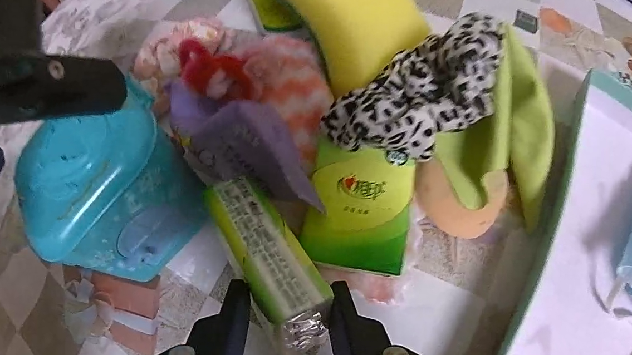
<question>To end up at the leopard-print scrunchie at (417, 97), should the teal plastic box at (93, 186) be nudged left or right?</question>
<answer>right</answer>
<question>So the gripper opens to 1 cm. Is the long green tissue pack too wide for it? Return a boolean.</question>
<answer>true</answer>
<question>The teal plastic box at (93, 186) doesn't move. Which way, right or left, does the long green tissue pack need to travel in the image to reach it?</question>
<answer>left</answer>
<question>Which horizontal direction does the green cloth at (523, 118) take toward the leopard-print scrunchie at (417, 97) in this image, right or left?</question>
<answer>left</answer>
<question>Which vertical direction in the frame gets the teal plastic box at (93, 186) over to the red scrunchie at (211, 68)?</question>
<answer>up</answer>
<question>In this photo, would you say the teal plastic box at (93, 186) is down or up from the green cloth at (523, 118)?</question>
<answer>down</answer>
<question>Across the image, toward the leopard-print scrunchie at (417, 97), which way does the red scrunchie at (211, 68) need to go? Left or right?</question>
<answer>right</answer>
